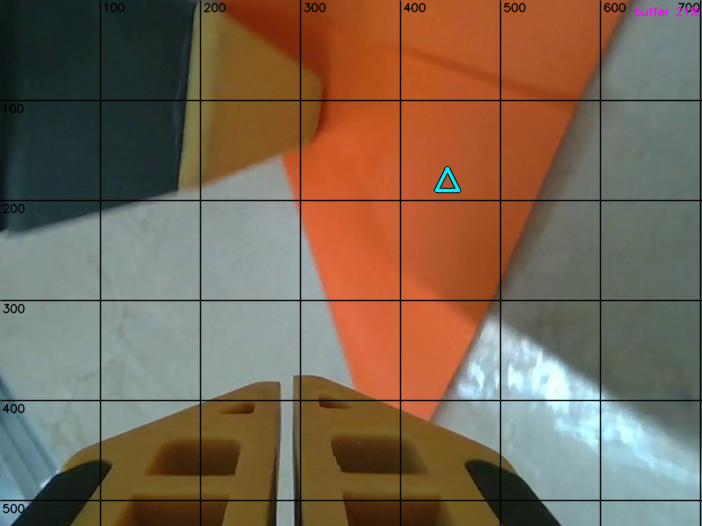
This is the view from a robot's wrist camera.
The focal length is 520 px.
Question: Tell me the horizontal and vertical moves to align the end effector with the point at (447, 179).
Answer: right 0.033 metres, up 0.030 metres

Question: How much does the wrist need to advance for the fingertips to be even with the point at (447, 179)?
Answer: 0.032 metres

